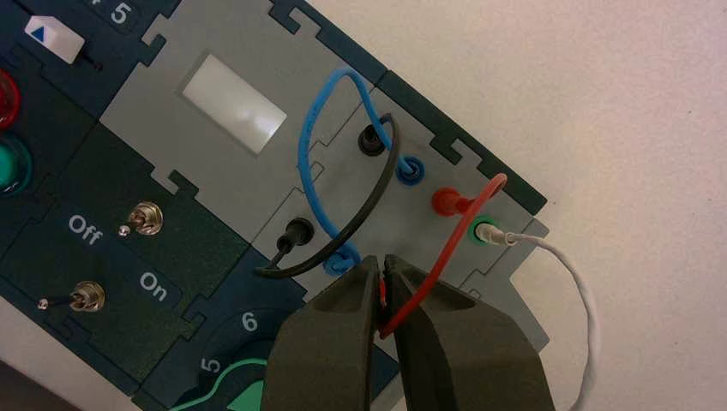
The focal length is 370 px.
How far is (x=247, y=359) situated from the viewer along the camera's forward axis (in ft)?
0.547

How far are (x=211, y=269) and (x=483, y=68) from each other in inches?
8.44

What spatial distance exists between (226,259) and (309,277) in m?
0.043

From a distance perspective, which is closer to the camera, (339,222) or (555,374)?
(339,222)

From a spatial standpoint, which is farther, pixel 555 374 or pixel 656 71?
pixel 555 374

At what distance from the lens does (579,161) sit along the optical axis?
0.829 ft

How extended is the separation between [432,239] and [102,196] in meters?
0.166

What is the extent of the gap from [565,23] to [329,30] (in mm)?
175

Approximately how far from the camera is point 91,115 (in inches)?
7.03

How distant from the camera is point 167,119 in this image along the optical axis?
17.7cm

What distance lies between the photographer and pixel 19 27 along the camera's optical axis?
0.579 ft

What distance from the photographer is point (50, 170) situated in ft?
0.598

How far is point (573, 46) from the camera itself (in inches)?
9.66

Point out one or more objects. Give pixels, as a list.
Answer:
- blue wire (306, 162)
- white wire (585, 294)
- red wire (450, 247)

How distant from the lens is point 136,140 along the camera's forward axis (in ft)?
0.587

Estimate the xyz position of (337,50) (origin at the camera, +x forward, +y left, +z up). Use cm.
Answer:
(17.0, 1.1, 7.3)

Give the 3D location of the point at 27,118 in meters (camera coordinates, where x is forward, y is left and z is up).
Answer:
(0.180, 0.166, 0.044)
